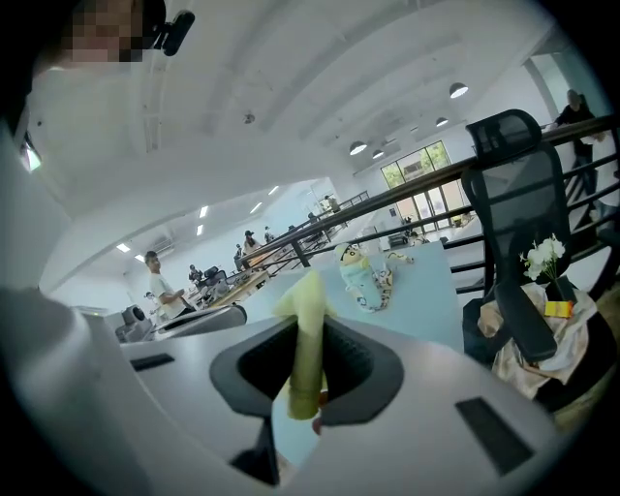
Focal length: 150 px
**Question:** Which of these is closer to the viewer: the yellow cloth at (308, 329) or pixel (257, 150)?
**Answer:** yellow cloth at (308, 329)

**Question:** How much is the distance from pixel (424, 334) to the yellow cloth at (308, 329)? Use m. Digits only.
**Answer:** 0.33

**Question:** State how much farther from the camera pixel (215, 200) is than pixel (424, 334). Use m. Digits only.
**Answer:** 2.19

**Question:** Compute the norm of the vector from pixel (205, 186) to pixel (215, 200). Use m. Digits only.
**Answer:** 0.31

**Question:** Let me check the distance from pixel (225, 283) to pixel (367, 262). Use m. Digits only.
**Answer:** 1.73

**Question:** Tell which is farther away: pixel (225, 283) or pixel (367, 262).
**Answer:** pixel (225, 283)

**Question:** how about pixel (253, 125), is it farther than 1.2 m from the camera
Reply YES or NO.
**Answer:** YES

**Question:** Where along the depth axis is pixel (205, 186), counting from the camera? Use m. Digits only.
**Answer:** 2.25

